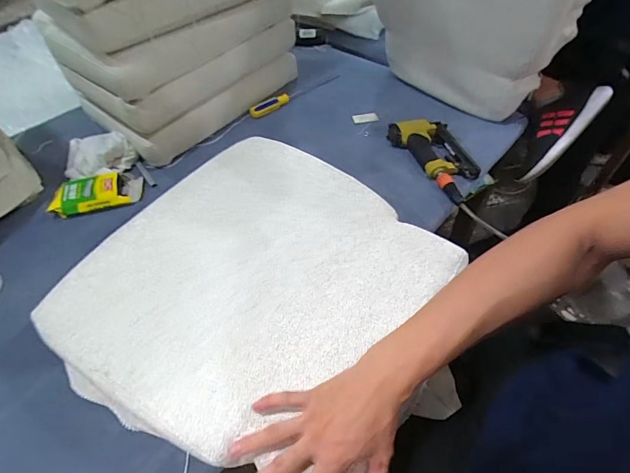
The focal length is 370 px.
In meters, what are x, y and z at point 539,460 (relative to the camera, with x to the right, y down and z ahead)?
(0.203, 0.203, 0.332)

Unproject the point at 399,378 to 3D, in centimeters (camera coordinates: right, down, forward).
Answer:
(8.3, 14.0, 36.1)

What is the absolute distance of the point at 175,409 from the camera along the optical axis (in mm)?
430

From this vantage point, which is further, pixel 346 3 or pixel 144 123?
pixel 346 3

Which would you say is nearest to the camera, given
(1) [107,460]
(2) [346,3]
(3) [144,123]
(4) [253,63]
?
(1) [107,460]

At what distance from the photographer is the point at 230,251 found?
55.9 centimetres

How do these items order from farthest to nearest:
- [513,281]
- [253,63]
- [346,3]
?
[346,3]
[253,63]
[513,281]

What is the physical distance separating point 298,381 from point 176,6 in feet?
2.315

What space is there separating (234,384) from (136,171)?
595mm

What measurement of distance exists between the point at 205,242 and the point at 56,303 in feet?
0.729

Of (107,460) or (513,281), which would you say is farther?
(107,460)

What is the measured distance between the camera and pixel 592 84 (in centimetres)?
90.0

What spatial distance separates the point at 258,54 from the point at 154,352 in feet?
2.583

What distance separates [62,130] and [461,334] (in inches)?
43.78

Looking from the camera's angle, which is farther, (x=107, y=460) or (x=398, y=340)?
(x=107, y=460)

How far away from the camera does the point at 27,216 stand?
778 millimetres

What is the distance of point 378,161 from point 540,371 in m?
0.526

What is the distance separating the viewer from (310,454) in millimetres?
369

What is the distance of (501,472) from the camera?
35.7cm

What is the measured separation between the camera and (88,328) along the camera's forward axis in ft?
1.612

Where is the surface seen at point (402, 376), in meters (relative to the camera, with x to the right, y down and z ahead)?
(0.086, 0.138, 0.361)

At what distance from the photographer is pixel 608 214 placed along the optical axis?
33.3cm

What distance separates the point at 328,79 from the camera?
3.477ft
